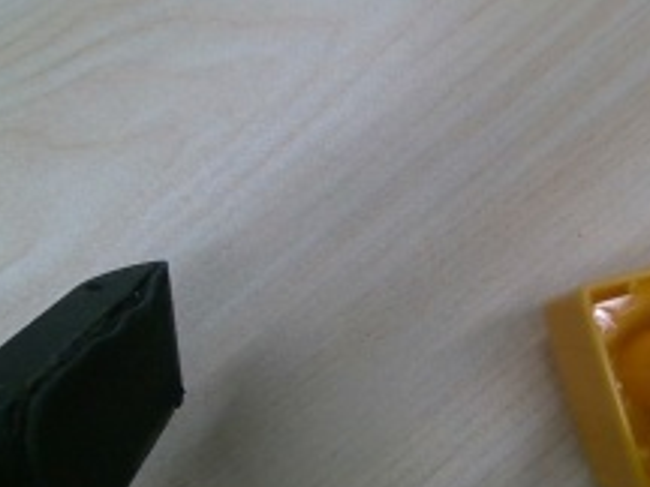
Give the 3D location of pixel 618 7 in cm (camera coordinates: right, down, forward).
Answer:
(6.1, -4.9, 13.1)

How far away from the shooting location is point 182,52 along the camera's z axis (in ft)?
0.44

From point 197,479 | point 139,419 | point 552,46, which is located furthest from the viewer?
point 552,46

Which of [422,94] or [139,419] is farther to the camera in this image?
[422,94]

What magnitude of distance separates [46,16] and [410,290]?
0.302ft

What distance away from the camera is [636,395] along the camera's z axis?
3.79 inches

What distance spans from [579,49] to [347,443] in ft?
0.29

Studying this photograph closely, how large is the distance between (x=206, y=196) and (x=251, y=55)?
0.03 metres

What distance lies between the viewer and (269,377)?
112 millimetres

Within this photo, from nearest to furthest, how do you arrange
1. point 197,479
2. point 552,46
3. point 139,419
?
point 139,419 → point 197,479 → point 552,46

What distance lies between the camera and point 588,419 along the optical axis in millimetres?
101

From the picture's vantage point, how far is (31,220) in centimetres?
12.5

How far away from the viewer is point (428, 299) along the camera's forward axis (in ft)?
0.38

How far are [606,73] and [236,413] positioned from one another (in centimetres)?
9.6

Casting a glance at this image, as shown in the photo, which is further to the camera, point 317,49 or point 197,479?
point 317,49

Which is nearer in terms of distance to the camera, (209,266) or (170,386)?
(170,386)

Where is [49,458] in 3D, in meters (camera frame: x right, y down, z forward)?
(-0.026, 0.020, 0.064)

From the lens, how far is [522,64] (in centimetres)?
12.8

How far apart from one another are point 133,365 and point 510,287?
0.07 m

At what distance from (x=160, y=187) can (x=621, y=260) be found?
0.09 meters

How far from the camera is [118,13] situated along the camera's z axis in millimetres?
138

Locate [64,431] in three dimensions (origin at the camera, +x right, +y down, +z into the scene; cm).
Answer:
(-2.6, 1.9, 6.7)

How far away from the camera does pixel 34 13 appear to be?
0.14 m
